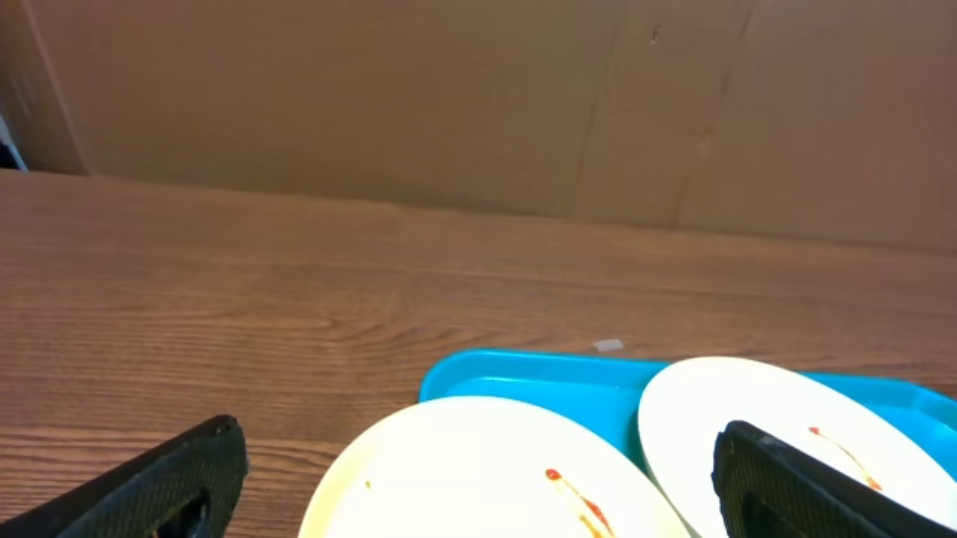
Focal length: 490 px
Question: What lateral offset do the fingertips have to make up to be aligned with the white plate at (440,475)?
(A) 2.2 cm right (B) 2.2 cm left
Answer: (B)

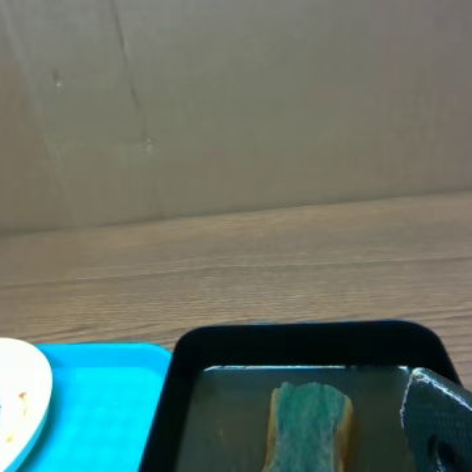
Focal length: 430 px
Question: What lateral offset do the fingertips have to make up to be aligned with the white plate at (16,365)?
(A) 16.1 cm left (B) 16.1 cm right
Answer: (A)

